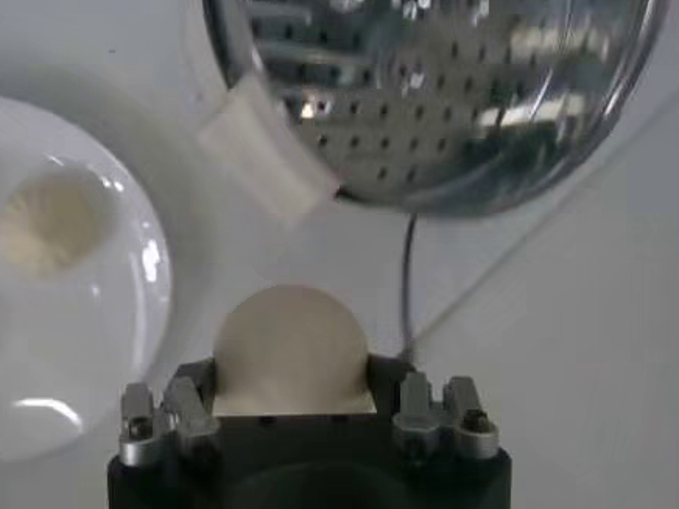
Of the spot at 139,229 and the spot at 527,231, the shallower in depth is the spot at 139,229.
Seen from the camera, the spot at 251,56 lies at a depth of 281 mm.
The image puts the spot at 357,290 at a depth of 575 mm.
The depth of the spot at 633,200 is 673 mm.
Taking depth into account, the spot at 251,56 and the spot at 357,290 are 336 mm apart.
